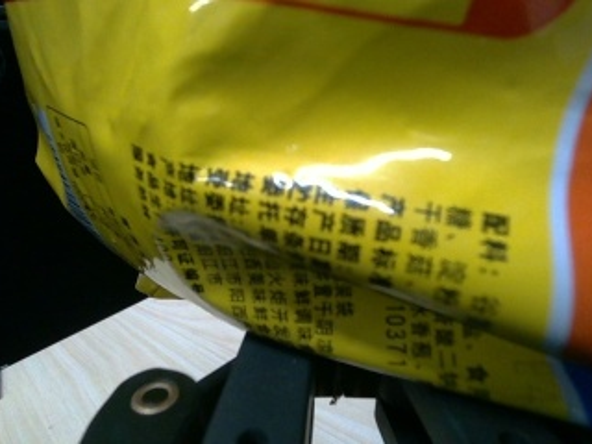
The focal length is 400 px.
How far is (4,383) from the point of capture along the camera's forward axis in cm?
29.3

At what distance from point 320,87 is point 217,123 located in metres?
0.015

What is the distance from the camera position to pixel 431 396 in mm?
61

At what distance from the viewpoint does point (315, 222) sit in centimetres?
5.0

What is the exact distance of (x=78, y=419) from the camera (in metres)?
0.253

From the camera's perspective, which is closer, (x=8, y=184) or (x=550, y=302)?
(x=550, y=302)

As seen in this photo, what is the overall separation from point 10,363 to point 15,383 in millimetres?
61

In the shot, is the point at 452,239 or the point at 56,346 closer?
the point at 452,239

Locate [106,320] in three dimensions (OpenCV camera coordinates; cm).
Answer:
(-17.3, 9.1, 36.3)

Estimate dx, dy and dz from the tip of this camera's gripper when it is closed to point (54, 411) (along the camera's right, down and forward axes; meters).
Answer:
(-0.166, 0.119, 0.148)

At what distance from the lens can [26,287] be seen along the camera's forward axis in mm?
385

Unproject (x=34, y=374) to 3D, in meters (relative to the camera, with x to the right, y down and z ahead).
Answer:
(-0.200, 0.116, 0.300)

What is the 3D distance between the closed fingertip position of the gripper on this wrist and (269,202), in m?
0.063

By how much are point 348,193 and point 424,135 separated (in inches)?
0.47

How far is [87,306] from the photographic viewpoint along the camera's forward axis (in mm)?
393

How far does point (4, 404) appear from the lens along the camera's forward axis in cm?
27.4

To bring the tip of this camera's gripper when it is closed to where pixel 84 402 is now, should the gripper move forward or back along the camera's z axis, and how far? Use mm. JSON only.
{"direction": "forward", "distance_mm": 153}

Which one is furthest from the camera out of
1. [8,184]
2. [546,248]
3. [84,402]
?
[8,184]

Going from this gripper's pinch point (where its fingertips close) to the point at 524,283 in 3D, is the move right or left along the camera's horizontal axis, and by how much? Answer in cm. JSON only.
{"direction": "right", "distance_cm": 2.0}

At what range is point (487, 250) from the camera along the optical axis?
0.047m

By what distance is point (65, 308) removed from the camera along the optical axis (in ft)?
1.269

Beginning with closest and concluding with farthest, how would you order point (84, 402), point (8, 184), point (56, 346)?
point (84, 402) → point (56, 346) → point (8, 184)

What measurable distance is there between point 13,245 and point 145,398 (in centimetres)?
43.0

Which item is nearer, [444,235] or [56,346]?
[444,235]

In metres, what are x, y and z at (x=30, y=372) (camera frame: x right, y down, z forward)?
(-0.204, 0.116, 0.302)

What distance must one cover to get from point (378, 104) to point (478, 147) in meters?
0.013
